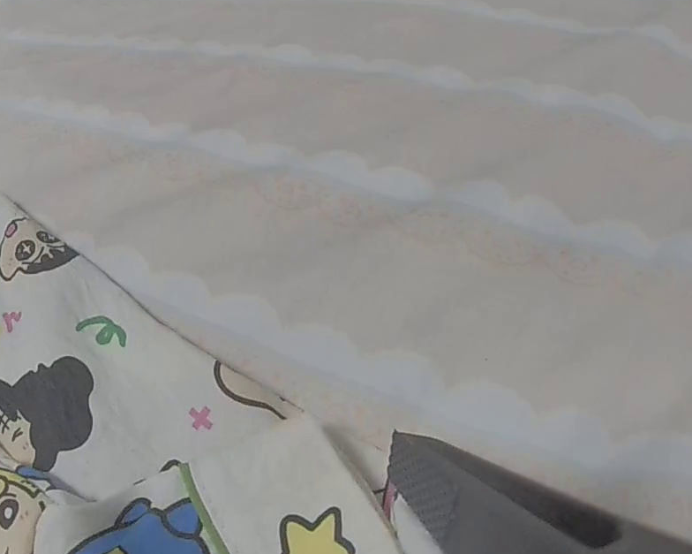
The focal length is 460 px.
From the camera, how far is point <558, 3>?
Its depth is about 0.267 metres.
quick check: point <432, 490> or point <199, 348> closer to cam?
I'd say point <432, 490>.
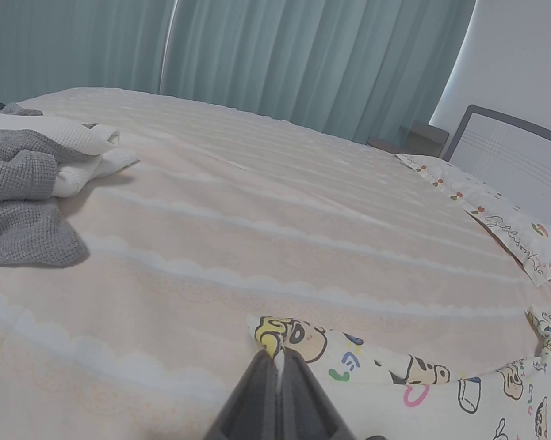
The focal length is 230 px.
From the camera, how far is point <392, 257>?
Its depth is about 0.243 metres.
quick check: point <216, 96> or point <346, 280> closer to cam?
I'd say point <346, 280>.
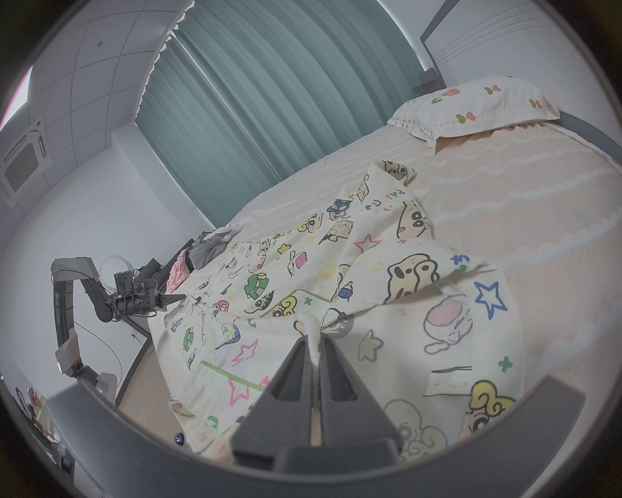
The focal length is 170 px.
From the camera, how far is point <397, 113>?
Its depth is about 0.619 metres.
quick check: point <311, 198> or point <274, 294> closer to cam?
I'd say point <274, 294>.
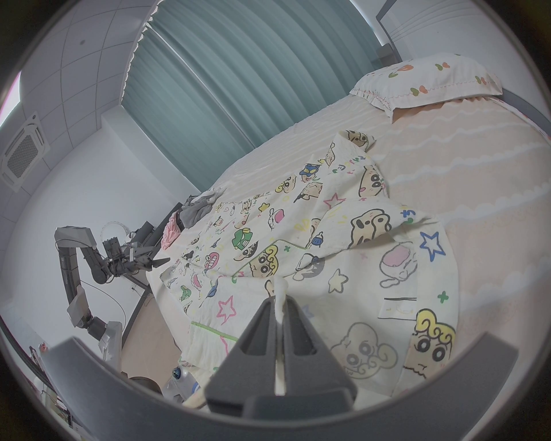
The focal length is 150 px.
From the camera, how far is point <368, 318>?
Its depth is about 0.085 metres.
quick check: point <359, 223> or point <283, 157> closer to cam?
I'd say point <359, 223>.
